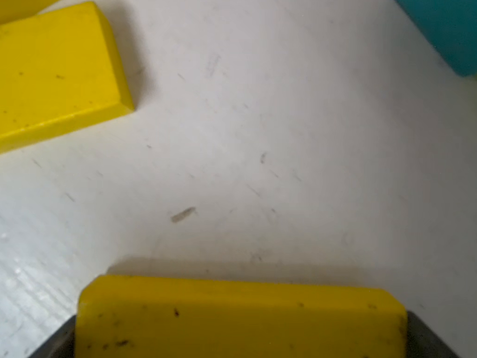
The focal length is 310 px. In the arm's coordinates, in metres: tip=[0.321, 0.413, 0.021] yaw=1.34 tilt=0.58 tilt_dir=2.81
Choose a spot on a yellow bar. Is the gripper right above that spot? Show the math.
Yellow bar: pixel (238, 353)
Spot straight below the gripper: (243, 330)
Gap right in the picture: about -0.002 m
Gap up in the picture: about 0.001 m
Picture right, in the arm's axes = (cos(yaw), sin(yaw)) = (cos(1.34), sin(1.34)) = (0.229, 0.973)
Picture up, in the arm's axes = (-sin(yaw), cos(yaw)) = (-0.973, 0.229)
Move = gap right * picture right + gap up * picture up = -0.002 * (0.229, 0.973) + 0.001 * (-0.973, 0.229) = (-0.001, -0.002) m
Goal = tip + move = (0.321, 0.413) + (-0.001, -0.002) = (0.320, 0.411) m
Distance to move = sqrt((-0.001)^2 + (-0.002)^2) = 0.002 m
Lined up (within 0.02 m)? 0.002 < 0.02, so yes
